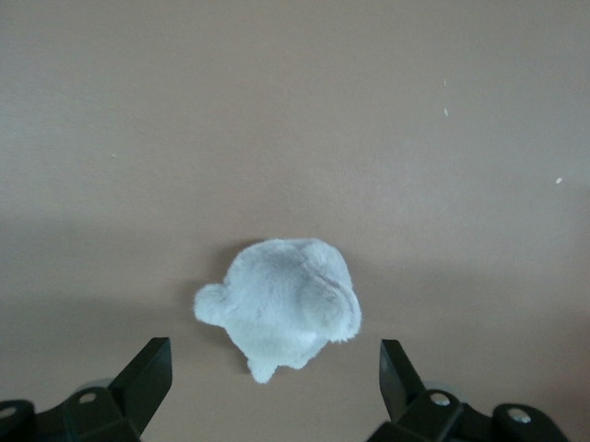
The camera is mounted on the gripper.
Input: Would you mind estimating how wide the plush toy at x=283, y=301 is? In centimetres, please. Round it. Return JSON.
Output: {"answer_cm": 9}
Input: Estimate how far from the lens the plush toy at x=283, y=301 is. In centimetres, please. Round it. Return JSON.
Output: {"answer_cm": 21}
